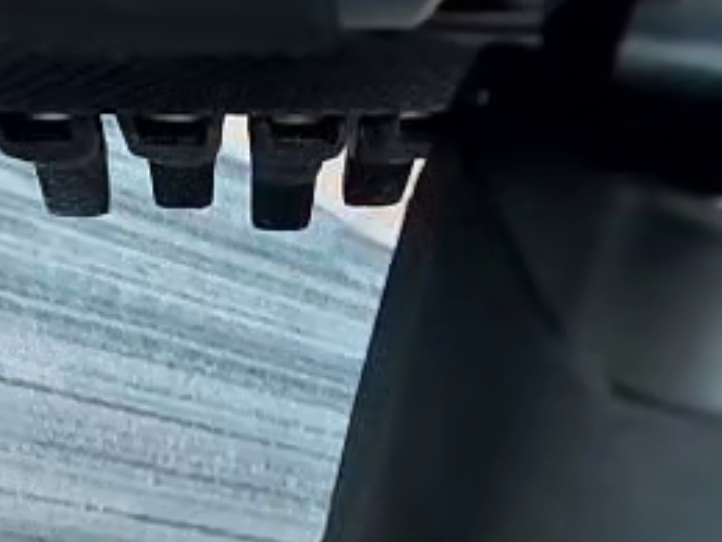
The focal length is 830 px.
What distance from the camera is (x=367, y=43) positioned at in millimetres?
64

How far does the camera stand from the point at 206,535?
479 millimetres

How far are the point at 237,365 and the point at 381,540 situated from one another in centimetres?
47.7

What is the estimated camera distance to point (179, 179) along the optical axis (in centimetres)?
13.3

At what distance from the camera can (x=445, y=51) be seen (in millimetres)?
64

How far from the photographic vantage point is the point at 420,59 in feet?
0.216

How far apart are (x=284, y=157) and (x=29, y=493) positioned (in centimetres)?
38.6

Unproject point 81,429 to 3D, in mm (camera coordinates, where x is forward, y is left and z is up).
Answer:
(461, 162, -91)

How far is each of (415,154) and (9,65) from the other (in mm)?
59

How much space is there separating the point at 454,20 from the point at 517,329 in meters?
0.022

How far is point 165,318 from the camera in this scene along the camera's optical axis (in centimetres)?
51.2

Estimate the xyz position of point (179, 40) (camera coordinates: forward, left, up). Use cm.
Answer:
(5.8, 1.3, 1.6)

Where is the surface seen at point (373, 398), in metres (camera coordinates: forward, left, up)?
(0.067, -0.001, -0.010)

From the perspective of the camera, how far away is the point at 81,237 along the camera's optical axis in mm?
501

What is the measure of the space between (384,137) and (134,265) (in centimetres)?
43.1

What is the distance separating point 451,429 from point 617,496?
0.011m

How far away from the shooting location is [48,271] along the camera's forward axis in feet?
1.582

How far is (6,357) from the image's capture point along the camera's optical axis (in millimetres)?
452
